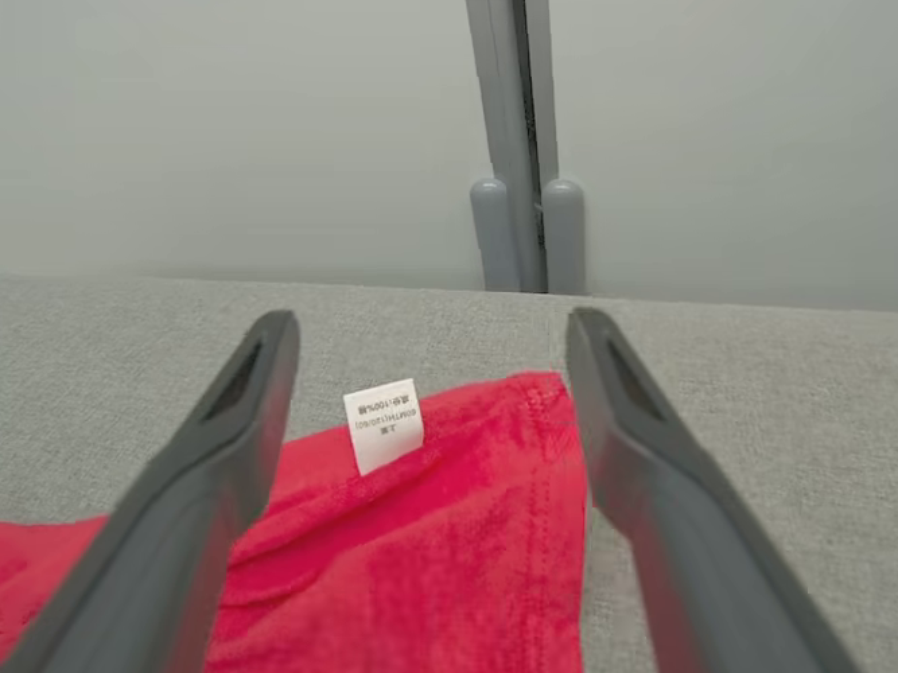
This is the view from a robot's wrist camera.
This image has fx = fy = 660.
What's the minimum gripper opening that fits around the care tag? 0.026 m
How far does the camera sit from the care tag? 0.236 m
